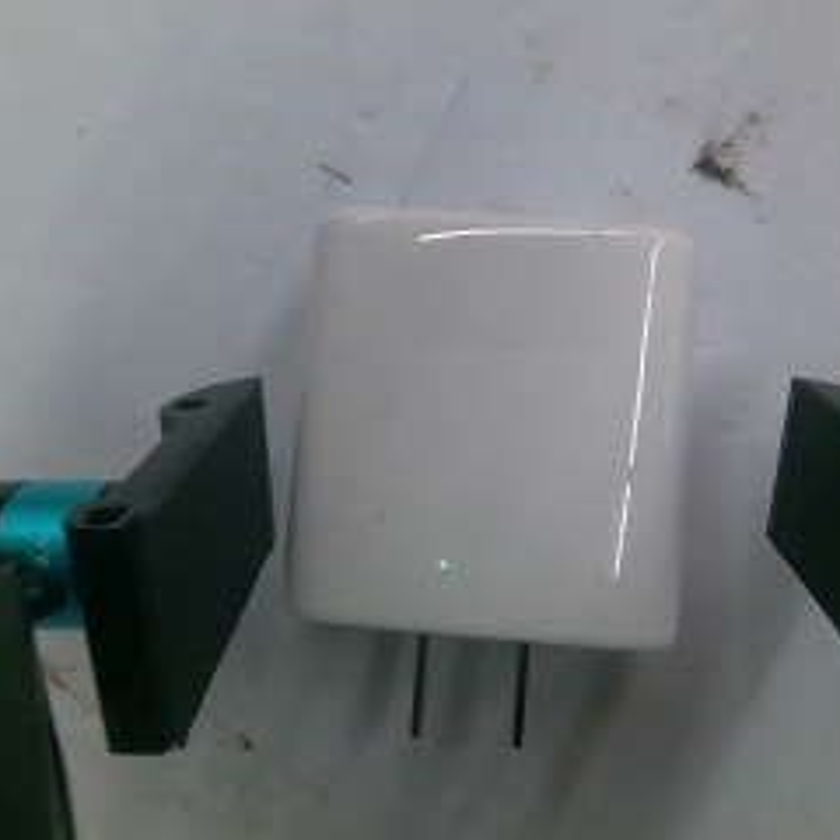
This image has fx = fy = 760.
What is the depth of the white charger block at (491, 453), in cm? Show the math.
True span ≈ 4.9 cm
Endpoints: (479, 634), (508, 218)
Apparent span = sqrt((508 - 479)^2 + (634 - 218)^2) = 417 px
Distance from the camera = focal length * true span / apparent span = 760 * 4.9 / 417 = 8.9 cm
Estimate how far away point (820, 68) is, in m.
0.11
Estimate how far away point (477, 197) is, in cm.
11.4
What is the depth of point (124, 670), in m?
0.07
